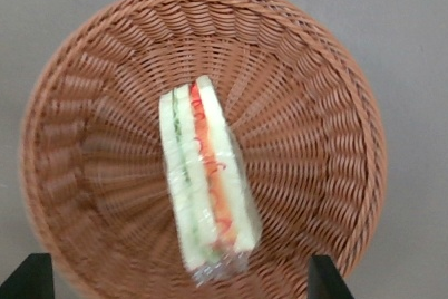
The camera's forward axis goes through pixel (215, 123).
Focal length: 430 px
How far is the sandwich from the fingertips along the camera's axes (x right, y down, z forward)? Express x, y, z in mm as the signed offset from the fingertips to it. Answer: 5, -14, 132
